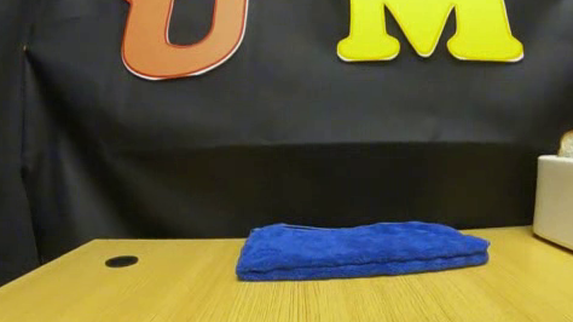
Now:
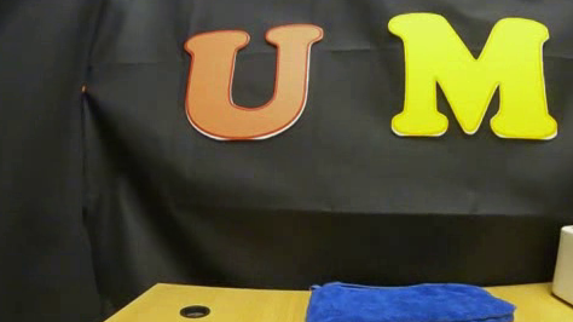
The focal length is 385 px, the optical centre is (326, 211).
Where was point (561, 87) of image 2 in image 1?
[525, 12]
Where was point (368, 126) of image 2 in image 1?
[311, 54]
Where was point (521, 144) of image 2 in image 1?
[484, 67]
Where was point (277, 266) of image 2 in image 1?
[219, 212]
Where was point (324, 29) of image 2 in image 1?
out of view
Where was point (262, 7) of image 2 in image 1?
out of view
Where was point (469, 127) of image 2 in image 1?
[424, 49]
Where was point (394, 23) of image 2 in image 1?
out of view
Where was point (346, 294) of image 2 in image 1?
[288, 234]
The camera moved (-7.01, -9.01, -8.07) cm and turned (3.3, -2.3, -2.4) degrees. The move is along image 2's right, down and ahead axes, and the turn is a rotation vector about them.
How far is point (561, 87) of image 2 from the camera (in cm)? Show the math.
In image 1: (525, 12)
Lens distortion: too large to triangulate
Depth ≈ 65.2 cm
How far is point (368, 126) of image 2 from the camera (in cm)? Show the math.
In image 1: (311, 54)
Lens distortion: too large to triangulate
Depth ≈ 73.1 cm
